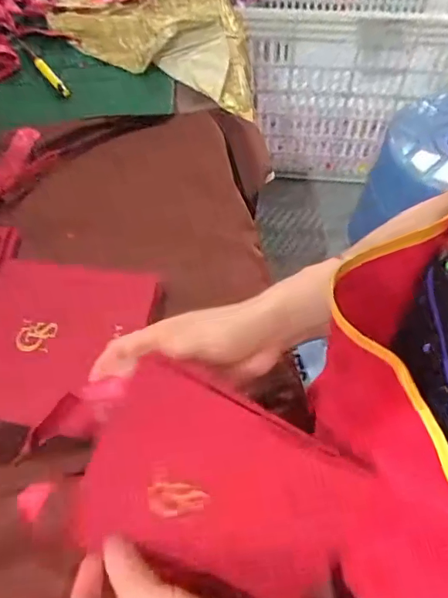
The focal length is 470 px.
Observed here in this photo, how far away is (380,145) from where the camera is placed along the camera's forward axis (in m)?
1.08

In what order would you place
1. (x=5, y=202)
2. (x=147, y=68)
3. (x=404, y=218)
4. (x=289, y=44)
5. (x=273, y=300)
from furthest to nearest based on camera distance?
(x=289, y=44) > (x=147, y=68) > (x=5, y=202) > (x=404, y=218) > (x=273, y=300)

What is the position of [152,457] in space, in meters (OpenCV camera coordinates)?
(-0.040, 0.088, 0.257)

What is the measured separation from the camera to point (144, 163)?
0.57 metres

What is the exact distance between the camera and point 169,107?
1.792 feet

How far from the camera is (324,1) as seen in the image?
51.15 inches

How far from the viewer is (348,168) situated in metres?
1.17

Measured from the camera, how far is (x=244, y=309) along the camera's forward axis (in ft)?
1.05

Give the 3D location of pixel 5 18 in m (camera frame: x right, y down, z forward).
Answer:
(-0.285, -0.366, 0.607)

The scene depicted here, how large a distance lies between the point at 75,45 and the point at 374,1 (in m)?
1.01

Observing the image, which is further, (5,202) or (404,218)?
(5,202)

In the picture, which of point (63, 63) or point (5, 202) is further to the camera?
point (63, 63)

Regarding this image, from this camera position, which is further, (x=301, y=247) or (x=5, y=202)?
(x=301, y=247)

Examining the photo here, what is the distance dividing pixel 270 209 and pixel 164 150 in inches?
22.54

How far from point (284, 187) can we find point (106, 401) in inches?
38.50

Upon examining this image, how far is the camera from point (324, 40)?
34.87 inches

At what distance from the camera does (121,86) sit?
1.840ft

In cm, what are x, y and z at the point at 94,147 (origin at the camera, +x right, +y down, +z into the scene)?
(-14.4, -16.8, 51.7)

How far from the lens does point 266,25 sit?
85.2cm

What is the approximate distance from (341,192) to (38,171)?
0.83 metres

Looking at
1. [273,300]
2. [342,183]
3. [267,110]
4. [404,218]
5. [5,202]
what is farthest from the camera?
[342,183]

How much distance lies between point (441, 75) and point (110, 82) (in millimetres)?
699

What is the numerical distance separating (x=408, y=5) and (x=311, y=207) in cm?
65.4
